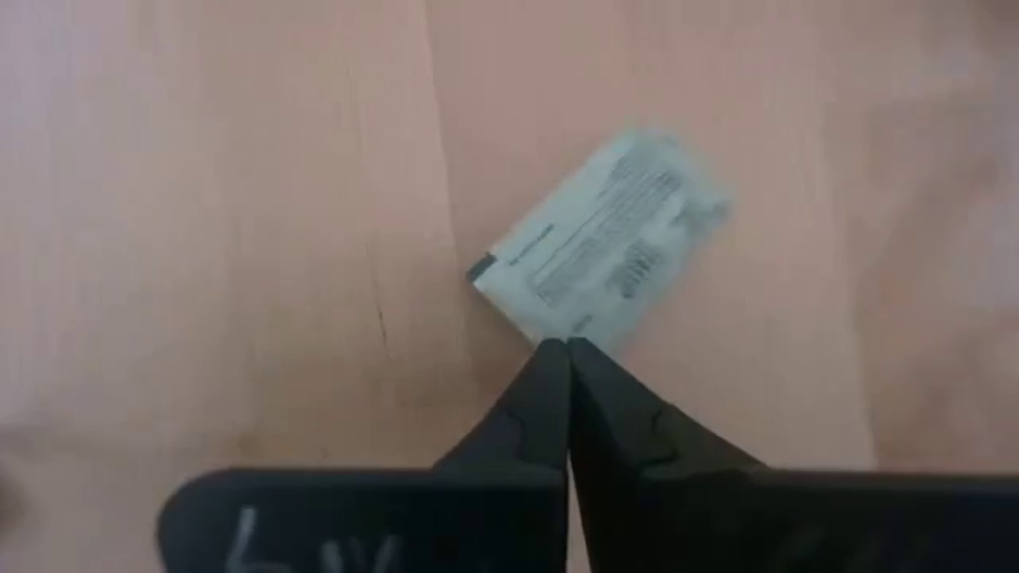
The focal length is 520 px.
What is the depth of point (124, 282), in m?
0.108
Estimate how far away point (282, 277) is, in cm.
11.1
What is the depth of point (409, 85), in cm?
11.5
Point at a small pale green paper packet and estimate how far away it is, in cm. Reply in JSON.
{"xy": [605, 260], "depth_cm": 11.7}
